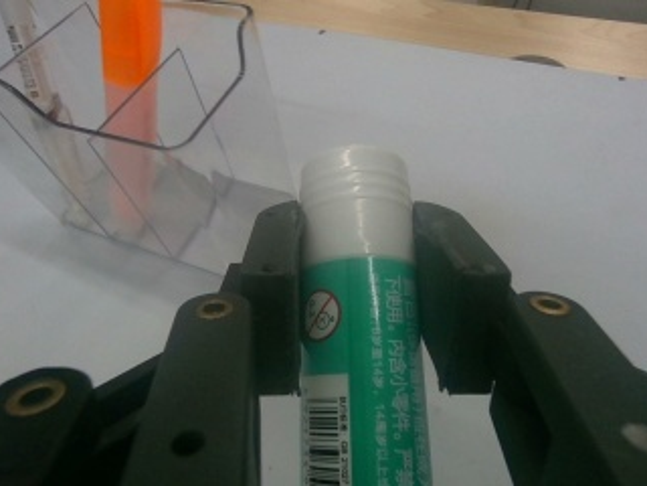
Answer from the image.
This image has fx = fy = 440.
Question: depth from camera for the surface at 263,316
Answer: 7.5 centimetres.

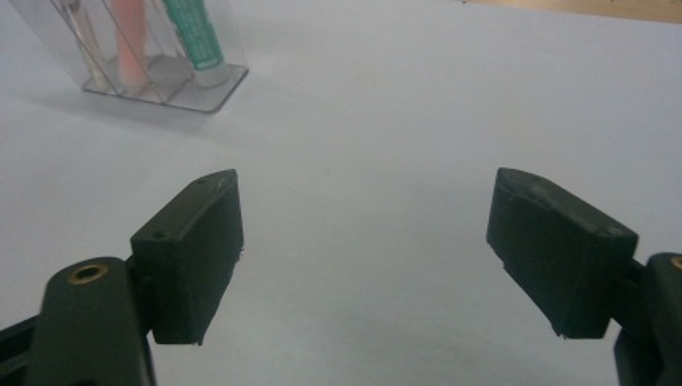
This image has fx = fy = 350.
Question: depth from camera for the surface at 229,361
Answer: 15.2 centimetres.

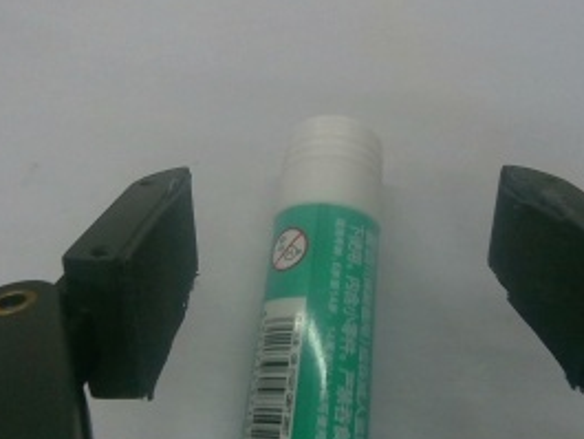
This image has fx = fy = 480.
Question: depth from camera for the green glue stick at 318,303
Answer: 9.7 centimetres.

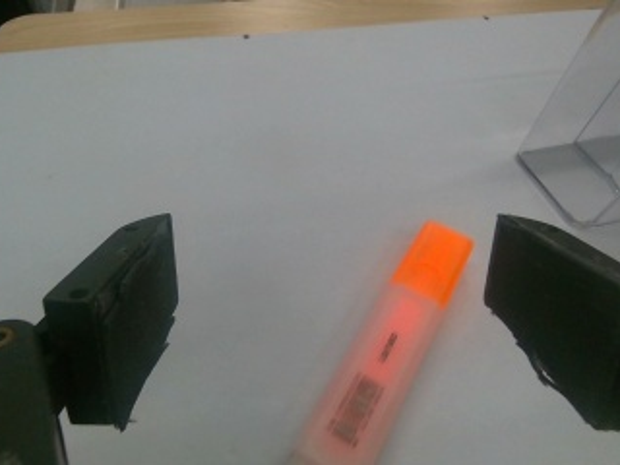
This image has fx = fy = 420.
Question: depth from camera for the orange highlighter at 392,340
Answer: 15.7 centimetres.

